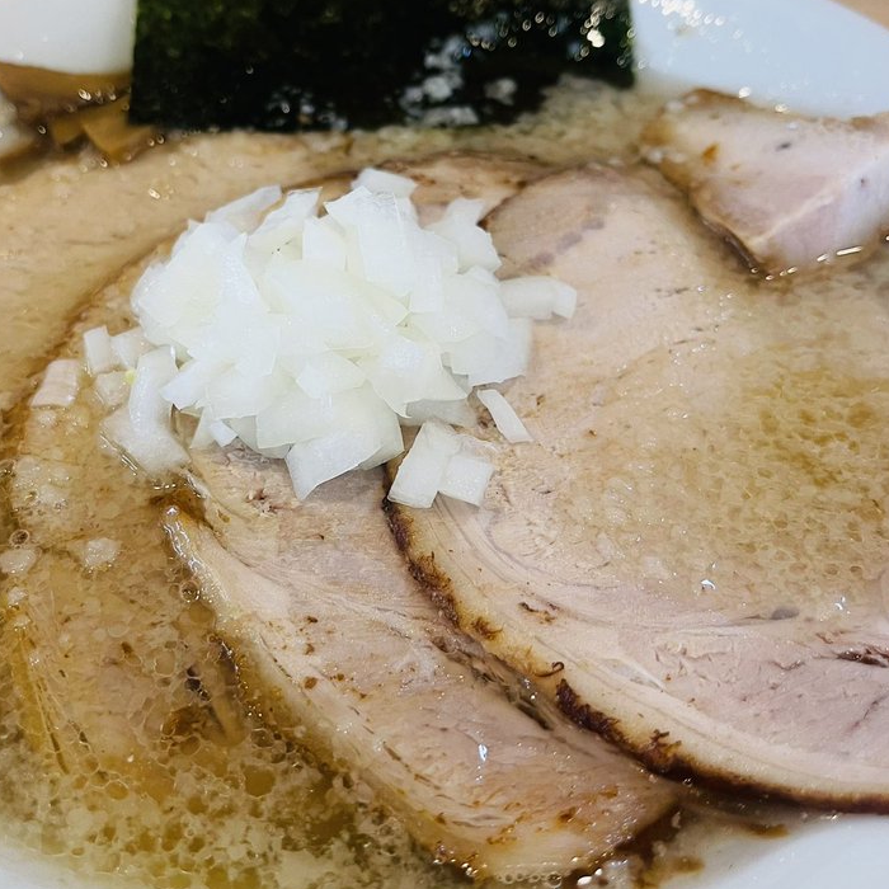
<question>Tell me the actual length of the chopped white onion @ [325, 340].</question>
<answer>It's about 7.5cm long.</answer>
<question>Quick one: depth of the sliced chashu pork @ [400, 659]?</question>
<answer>Close to 18.8cm.</answer>
